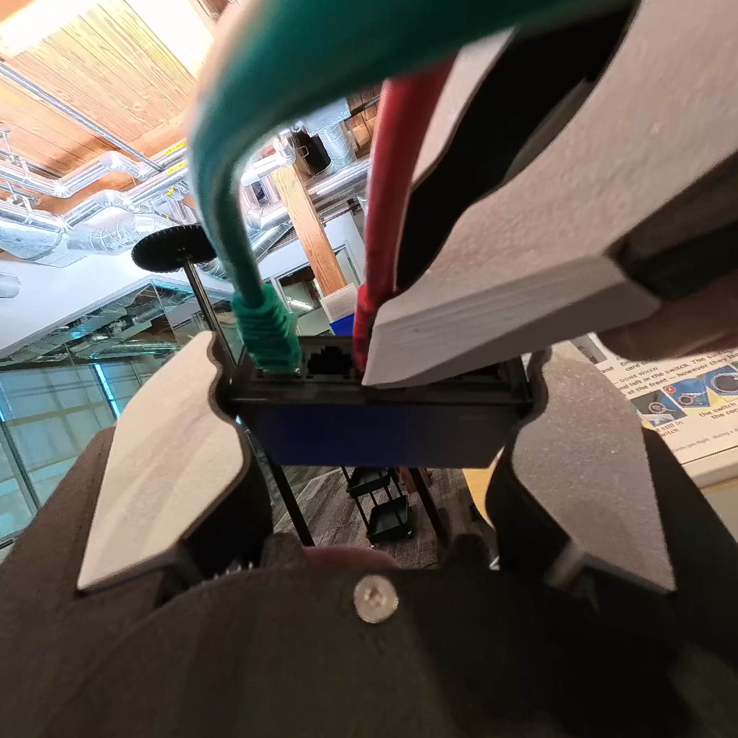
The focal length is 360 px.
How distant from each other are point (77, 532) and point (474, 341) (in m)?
0.075

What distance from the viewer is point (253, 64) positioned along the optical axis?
2.9cm

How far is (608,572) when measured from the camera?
2.21 inches

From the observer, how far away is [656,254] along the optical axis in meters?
0.033

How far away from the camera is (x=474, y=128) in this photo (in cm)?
6.4

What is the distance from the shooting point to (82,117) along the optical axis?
6.683 ft

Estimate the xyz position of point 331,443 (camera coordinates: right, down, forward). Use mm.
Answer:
(-11, 23, 113)

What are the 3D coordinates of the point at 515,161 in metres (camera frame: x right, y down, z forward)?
(0.030, -0.043, 0.069)

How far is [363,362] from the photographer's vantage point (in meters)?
0.097

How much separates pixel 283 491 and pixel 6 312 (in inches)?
130.42

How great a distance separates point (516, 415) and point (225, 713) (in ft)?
0.269

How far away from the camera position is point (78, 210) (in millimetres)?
2548

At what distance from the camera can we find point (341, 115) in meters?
2.235

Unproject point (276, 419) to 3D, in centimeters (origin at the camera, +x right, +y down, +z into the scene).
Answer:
(-2.6, 1.4, 10.5)

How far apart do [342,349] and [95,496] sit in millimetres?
64

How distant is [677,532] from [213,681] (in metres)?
0.073

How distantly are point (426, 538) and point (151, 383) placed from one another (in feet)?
7.388

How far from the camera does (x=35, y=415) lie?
15.890ft
